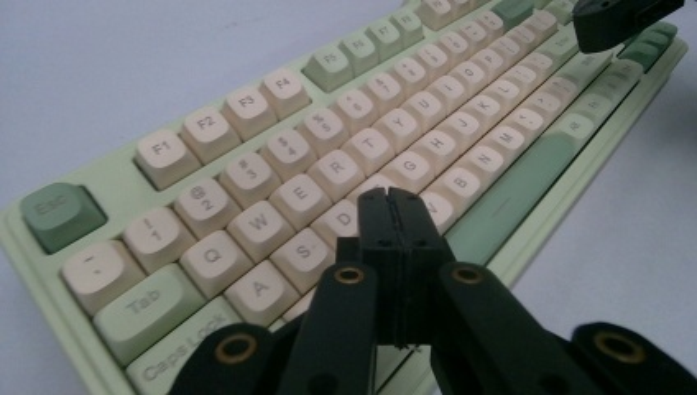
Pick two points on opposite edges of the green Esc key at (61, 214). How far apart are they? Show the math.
Real span ≈ 2.0 cm
Edge pixels: (45, 186), (77, 239)
Span in the image = √((77 − 45)² + (239 − 186)²) = 62 px
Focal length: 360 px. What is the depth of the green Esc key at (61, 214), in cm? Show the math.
Distance = focal length × real span / span in the image = 360 × 2.0 / 62 = 11.6 cm
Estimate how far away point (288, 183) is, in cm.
13.5
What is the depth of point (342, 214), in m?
0.13
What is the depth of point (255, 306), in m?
0.11
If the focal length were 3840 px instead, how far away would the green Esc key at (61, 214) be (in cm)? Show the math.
Distance = focal length × real span / span in the image = 3840 × 2.0 / 62 = 123.9 cm
